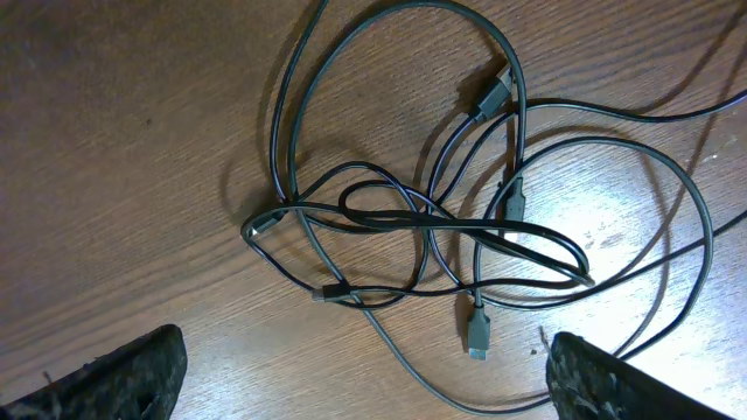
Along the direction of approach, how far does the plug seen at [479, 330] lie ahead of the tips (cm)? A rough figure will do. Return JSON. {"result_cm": 12}
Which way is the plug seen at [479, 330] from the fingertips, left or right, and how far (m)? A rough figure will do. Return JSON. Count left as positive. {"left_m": -0.07}
